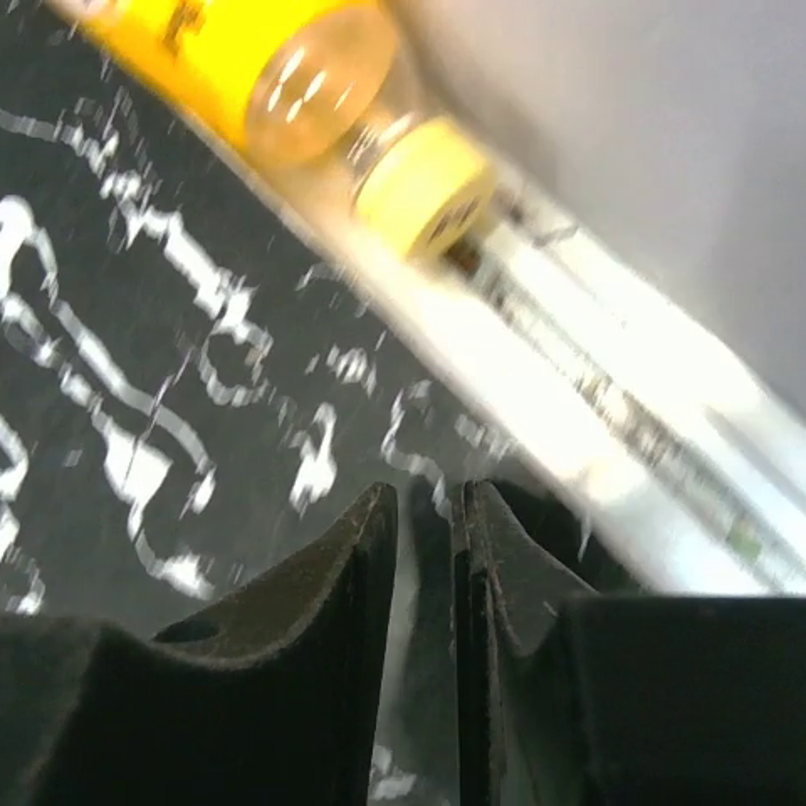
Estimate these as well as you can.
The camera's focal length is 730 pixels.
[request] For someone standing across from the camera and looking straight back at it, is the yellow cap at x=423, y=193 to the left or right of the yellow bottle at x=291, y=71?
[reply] Left.
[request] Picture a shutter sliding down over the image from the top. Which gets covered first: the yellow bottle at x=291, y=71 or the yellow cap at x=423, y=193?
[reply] The yellow bottle.
